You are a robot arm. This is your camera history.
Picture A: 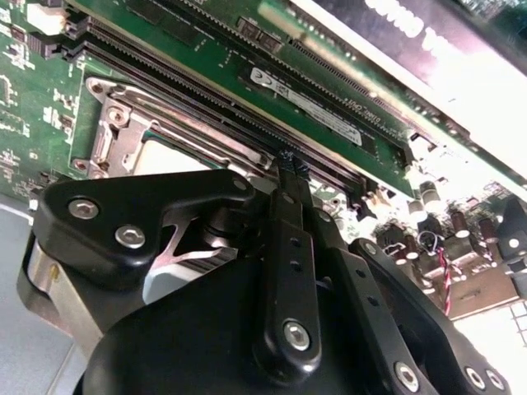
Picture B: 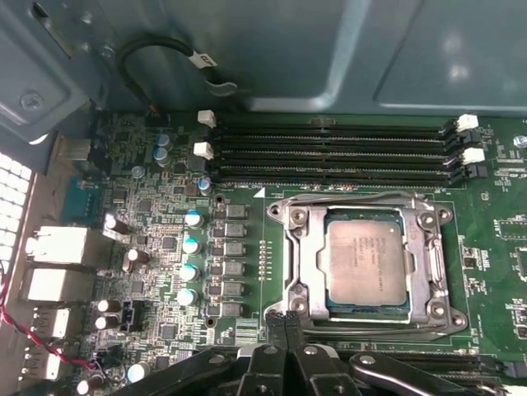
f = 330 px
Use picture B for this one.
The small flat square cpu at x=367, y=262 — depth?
about 6.6in
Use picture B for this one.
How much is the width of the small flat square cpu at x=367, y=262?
about 1.7in
